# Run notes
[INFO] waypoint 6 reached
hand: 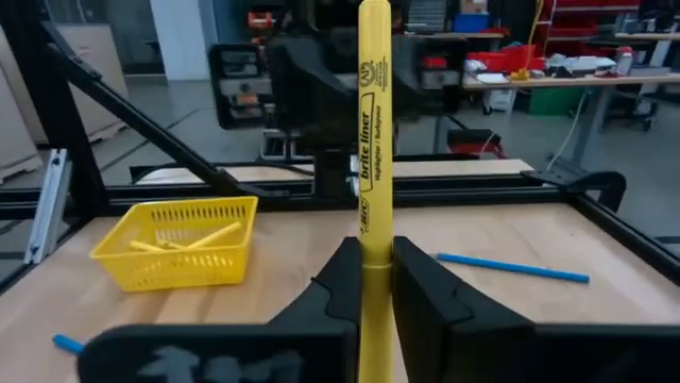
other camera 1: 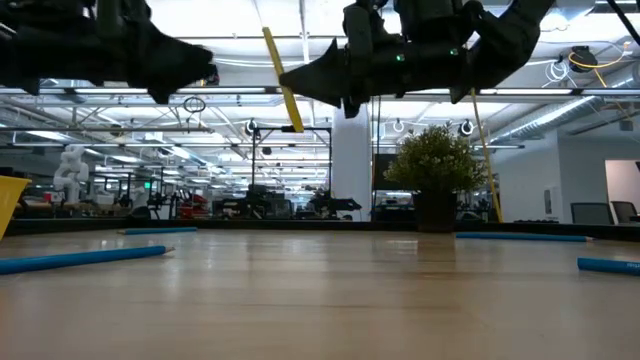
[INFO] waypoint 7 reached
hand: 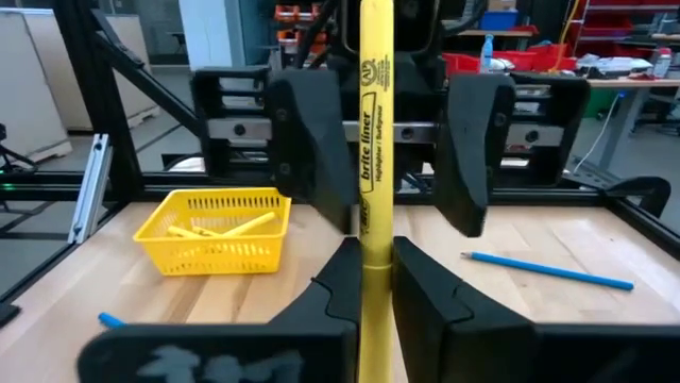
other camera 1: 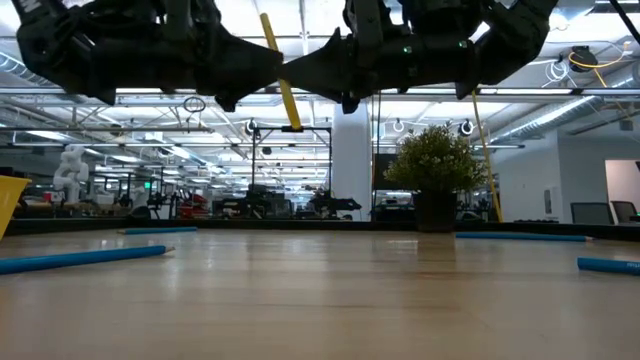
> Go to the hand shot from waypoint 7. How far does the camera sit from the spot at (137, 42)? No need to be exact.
3.5 m.
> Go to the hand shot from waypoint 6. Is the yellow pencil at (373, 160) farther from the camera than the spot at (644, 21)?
Nope.
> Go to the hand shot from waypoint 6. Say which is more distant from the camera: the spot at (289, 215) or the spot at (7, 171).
The spot at (7, 171).
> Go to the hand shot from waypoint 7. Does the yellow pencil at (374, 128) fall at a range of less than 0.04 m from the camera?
Nope.
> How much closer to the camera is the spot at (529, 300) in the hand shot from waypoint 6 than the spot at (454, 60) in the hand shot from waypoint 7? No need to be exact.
1.7 m.
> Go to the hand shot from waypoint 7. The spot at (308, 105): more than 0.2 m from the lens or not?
Nope.
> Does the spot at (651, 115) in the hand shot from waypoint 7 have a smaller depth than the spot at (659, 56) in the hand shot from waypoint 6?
Nope.
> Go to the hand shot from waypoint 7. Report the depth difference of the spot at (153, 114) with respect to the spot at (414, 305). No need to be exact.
3.8 m.
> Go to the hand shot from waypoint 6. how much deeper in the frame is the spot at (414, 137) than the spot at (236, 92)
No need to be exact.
3.0 m.
